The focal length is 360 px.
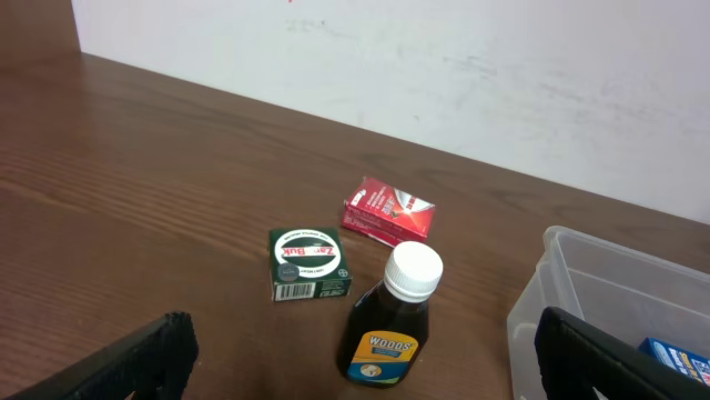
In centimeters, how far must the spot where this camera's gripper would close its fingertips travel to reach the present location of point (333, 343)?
19.1

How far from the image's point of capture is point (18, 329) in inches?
8.97

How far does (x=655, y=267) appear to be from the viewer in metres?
0.300

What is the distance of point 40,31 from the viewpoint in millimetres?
533

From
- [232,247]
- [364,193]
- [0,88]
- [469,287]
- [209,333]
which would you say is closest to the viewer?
[209,333]

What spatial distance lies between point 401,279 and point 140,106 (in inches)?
19.06

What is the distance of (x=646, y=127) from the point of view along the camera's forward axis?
0.526m

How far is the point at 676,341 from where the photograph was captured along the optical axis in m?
0.313

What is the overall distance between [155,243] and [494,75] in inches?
18.82

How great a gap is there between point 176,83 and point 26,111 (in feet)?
0.680

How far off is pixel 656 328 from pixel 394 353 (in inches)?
10.25

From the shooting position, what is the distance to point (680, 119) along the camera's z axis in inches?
20.23

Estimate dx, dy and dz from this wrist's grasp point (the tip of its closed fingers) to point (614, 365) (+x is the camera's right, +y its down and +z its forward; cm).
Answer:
(4.9, -0.3, -2.8)

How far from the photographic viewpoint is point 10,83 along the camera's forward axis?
47.2 cm

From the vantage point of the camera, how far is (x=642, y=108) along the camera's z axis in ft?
1.682

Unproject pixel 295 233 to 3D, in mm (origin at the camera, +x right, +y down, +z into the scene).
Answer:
(-54, 29, 317)

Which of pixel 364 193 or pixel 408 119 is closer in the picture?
pixel 364 193

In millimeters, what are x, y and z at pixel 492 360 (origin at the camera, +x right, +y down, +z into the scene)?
(109, 129, 290)

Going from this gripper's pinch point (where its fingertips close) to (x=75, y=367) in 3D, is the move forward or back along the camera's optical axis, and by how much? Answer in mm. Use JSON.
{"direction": "back", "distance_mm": 31}

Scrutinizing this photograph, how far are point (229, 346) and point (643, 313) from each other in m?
0.355

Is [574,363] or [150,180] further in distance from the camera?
[150,180]

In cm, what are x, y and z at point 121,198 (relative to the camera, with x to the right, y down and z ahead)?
(-22.8, -0.3, 34.6)

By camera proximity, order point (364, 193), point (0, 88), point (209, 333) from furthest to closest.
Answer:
point (0, 88) > point (364, 193) > point (209, 333)

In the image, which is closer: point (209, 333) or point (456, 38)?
point (209, 333)

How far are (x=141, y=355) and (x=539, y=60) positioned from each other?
566mm

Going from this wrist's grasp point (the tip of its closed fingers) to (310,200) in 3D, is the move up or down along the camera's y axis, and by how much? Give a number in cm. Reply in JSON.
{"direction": "up", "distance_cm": 3.4}

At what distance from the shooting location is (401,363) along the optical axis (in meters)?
0.231
